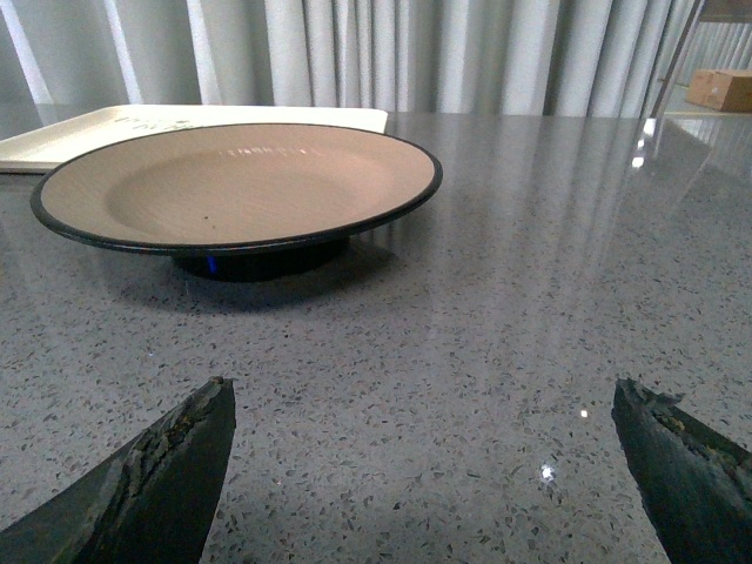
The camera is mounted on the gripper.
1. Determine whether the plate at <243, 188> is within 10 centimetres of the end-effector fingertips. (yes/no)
no
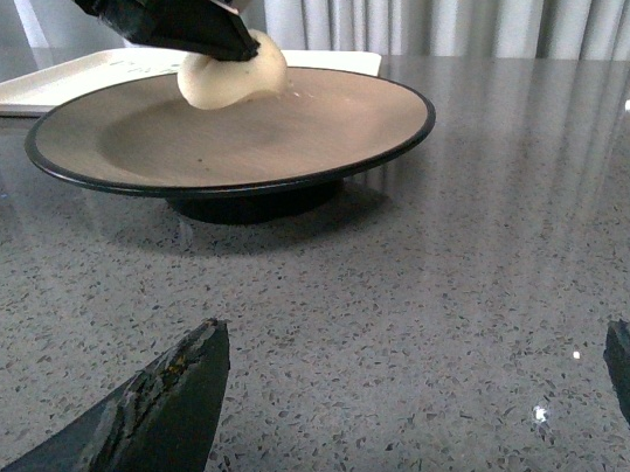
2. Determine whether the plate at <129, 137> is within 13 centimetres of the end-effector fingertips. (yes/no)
no
